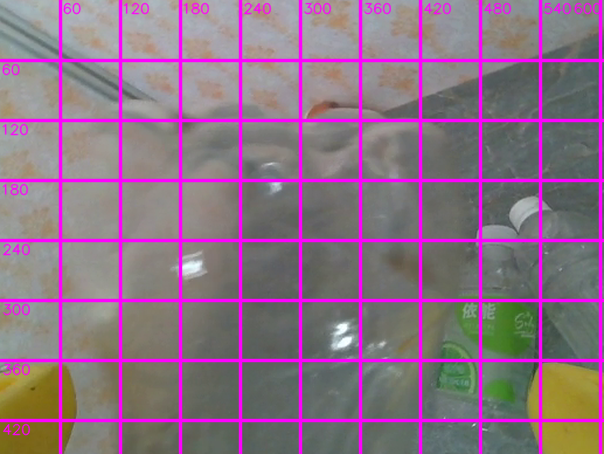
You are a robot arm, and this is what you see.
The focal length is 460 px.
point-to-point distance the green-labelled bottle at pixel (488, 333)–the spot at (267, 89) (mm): 484
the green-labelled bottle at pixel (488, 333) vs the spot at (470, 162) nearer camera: green-labelled bottle at pixel (488, 333)
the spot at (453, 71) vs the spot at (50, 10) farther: spot at (50, 10)
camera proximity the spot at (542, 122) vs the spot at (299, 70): spot at (542, 122)
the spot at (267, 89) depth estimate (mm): 676
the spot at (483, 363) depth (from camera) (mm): 323
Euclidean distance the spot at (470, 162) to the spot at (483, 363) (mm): 229
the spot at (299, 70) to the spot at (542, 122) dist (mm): 319
